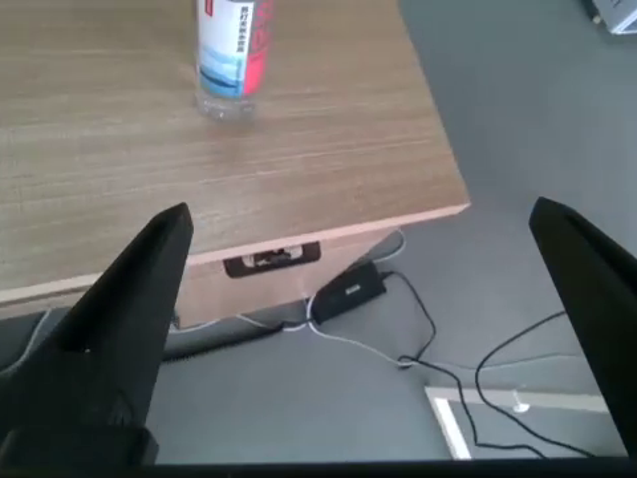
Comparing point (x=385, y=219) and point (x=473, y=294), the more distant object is point (x=473, y=294).
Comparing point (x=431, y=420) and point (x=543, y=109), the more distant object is point (x=543, y=109).
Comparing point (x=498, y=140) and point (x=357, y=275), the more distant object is point (x=498, y=140).
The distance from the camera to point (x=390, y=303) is 1.25 m.
